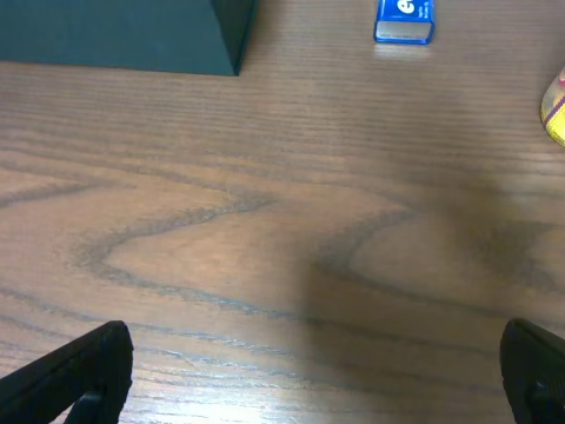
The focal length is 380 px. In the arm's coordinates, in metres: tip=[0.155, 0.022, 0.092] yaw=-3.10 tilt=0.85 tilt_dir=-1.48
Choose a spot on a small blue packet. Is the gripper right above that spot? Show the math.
Small blue packet: at (404, 25)
Going straight down, the gripper lands at: (322, 366)
Error right in the picture ≈ 0.057 m
Error up in the picture ≈ 0.207 m
Picture right, in the arm's axes = (cos(yaw), sin(yaw)) = (cos(-3.10), sin(-3.10)) = (-0.999, -0.042)
Picture up, in the arm's axes = (-sin(yaw), cos(yaw)) = (0.042, -0.999)
Move = error right × picture right + error up × picture up = 0.057 × (-0.999, -0.042) + 0.207 × (0.042, -0.999) = (-0.048, -0.209) m
Goal = tip + move = (0.155, 0.022) + (-0.048, -0.209) = (0.107, -0.187) m
Distance to move = √((-0.048)² + (-0.209)²) = 0.214 m
Lined up (within 0.02 m)? 0.214 ≥ 0.02, so no
